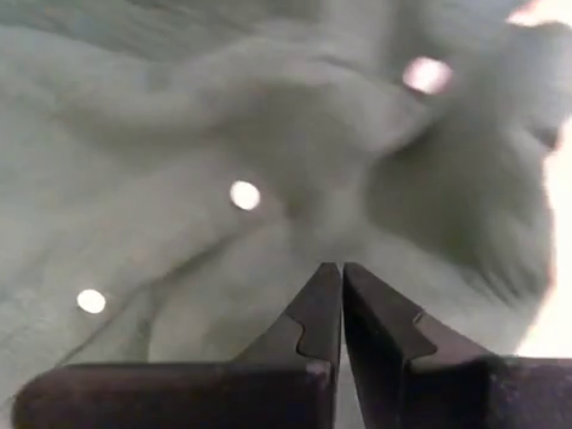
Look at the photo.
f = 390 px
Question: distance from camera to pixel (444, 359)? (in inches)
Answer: Approximately 2.2 inches

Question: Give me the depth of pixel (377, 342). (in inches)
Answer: Approximately 2.7 inches

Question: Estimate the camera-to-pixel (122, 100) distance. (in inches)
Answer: Approximately 7.6 inches

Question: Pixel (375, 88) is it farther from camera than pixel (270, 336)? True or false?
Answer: True

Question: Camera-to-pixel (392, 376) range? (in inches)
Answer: Approximately 2.5 inches

